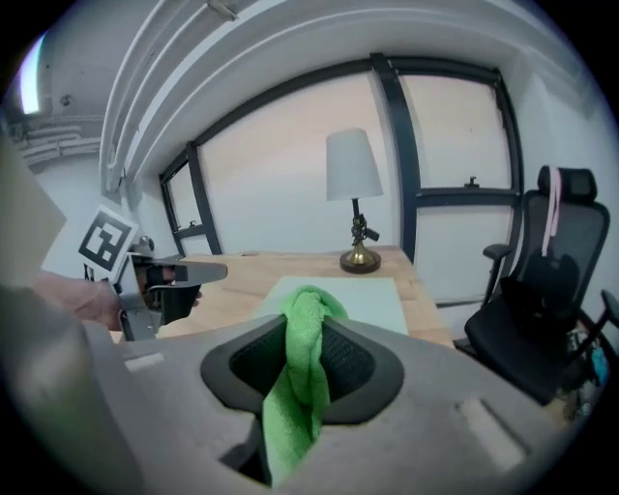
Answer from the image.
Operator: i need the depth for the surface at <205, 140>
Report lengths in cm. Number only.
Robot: 100.6
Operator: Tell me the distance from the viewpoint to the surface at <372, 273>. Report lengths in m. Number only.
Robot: 0.392
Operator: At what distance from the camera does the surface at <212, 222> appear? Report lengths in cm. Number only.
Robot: 131.2
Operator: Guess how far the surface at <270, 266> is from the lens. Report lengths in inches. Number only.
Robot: 22.3
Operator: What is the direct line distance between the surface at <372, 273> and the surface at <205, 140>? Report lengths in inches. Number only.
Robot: 64.4
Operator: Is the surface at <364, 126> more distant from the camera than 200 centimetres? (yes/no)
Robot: no
